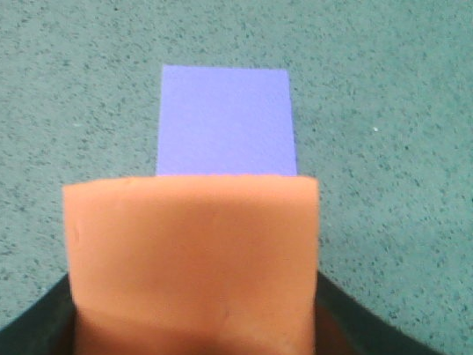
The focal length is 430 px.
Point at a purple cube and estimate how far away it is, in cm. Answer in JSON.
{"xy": [227, 121], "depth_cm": 19.5}
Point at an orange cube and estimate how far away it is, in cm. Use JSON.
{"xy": [192, 291], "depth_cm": 9.1}
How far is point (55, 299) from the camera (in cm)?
9.5
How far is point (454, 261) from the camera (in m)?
0.23
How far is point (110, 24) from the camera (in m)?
0.30
